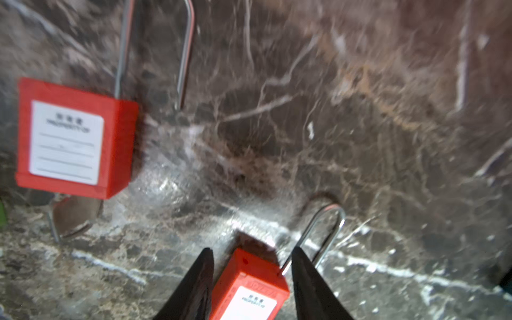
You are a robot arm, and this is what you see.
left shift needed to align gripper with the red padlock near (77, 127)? yes
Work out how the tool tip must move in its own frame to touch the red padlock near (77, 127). left 3.0 inches, up 2.4 inches, forward 0.6 inches
